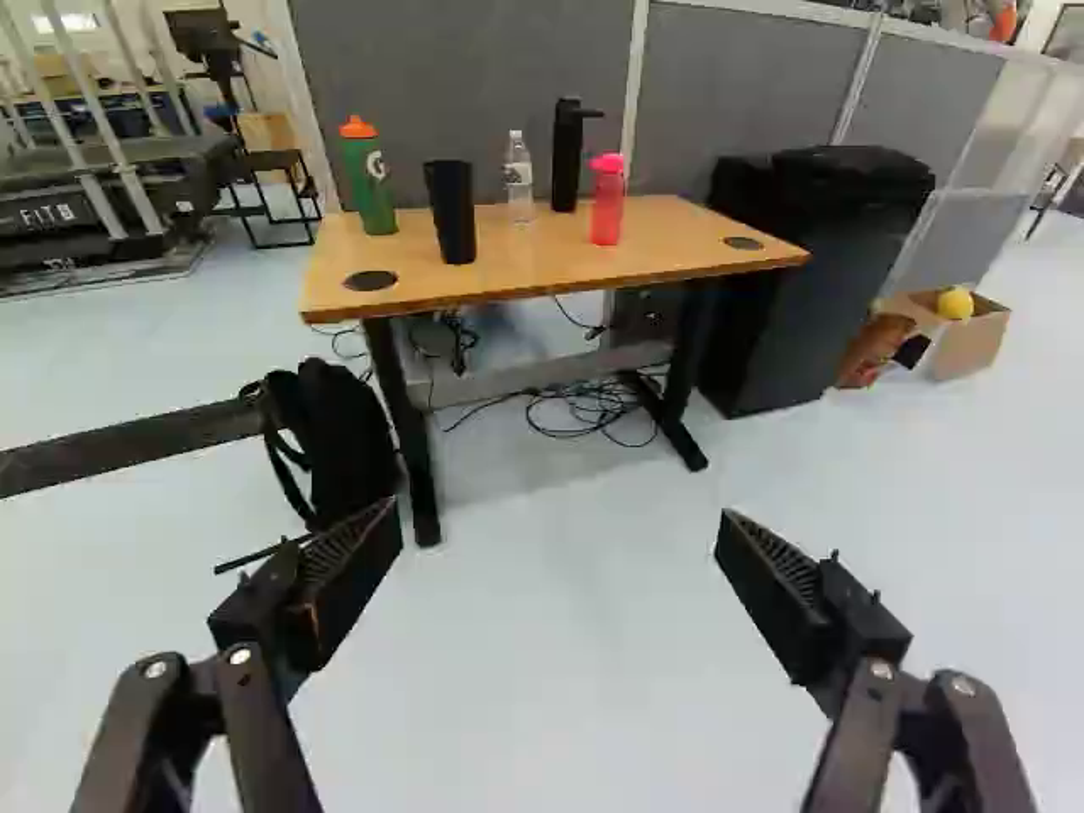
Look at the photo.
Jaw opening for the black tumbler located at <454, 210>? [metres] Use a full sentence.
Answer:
The breadth of the black tumbler located at <454, 210> is about 0.080 metres.
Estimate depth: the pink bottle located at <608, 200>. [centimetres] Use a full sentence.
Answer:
The camera sees the pink bottle located at <608, 200> at a depth of 91.0 centimetres.
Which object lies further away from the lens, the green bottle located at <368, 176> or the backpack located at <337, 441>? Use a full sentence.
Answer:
Seen from the camera, of the green bottle located at <368, 176> and the backpack located at <337, 441> the further one is the backpack.
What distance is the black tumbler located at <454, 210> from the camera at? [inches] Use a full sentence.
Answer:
In camera coordinates, the black tumbler located at <454, 210> has a depth of 31.5 inches.
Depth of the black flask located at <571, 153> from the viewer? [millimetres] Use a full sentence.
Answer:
The depth of the black flask located at <571, 153> is 1069 millimetres.
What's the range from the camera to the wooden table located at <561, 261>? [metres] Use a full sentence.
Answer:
The wooden table located at <561, 261> is at a depth of 0.900 metres.
